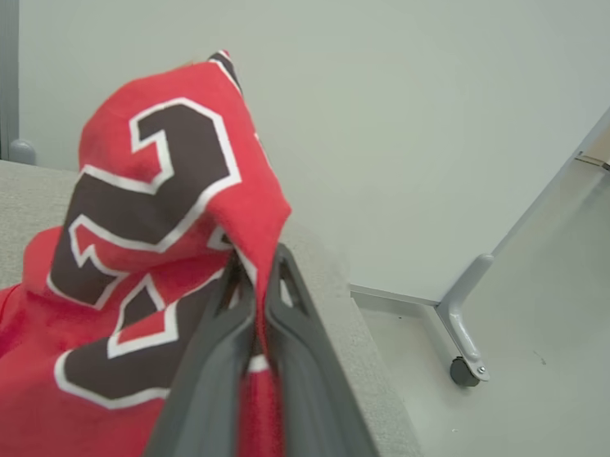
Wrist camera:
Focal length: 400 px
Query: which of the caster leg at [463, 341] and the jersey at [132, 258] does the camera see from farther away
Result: caster leg
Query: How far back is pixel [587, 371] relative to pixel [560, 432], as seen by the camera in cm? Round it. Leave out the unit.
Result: 27
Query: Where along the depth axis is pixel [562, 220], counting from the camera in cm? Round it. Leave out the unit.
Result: 250
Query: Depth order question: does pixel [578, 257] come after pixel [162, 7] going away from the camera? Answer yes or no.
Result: yes
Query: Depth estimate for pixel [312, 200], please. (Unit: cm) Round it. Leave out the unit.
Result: 80
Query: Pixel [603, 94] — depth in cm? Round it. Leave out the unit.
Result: 77
